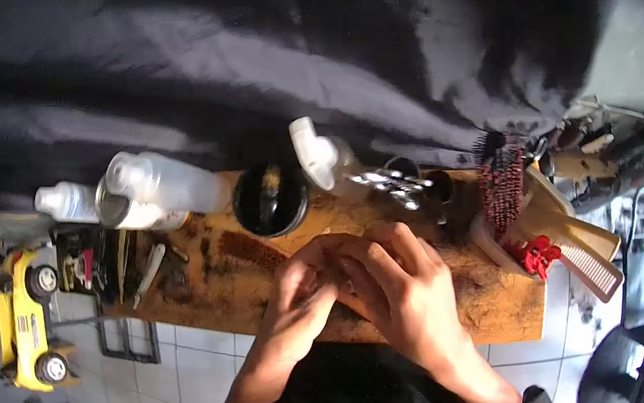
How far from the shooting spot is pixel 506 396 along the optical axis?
0.25m

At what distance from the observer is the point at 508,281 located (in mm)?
348

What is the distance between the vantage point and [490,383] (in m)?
0.25

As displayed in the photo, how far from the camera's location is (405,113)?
0.27m

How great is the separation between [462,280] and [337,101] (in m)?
0.27

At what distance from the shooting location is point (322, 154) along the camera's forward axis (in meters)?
0.26

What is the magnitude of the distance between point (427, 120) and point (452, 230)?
15.7 cm

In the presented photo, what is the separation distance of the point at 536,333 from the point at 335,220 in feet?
1.07

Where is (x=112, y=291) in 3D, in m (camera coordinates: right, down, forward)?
(-0.404, 0.167, 0.498)

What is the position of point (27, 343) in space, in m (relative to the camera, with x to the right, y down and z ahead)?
(-1.248, 0.583, 0.810)

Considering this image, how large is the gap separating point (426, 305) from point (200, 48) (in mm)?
235

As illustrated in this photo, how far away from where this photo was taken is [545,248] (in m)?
0.25

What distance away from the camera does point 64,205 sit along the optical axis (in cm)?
37.7

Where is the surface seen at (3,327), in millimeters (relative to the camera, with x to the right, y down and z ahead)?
(-1425, 529, 791)

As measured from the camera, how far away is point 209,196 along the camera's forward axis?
45.5 cm

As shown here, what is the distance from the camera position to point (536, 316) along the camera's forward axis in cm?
33.0
